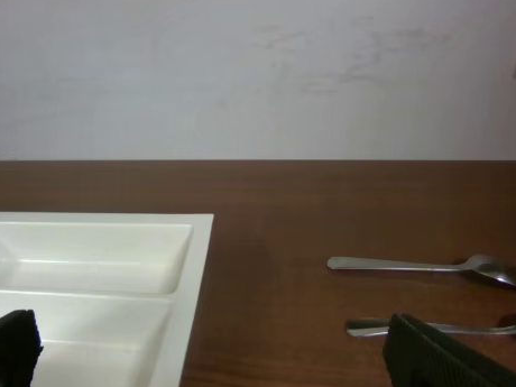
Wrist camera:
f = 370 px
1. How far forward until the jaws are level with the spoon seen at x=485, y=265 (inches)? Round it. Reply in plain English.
Measured along the approach axis, the fingertips are short of the spoon seen at x=485, y=265 by 8in.
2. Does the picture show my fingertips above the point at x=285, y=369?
Yes.
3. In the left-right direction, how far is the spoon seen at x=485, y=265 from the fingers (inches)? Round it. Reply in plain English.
Measured sideways from the fingers, the position of the spoon seen at x=485, y=265 is 10in to the right.
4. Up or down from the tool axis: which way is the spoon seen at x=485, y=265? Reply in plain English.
To aim directly at the spoon seen at x=485, y=265, the end effector must shift, in its own frame, down.
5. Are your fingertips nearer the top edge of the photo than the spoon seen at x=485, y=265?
No.
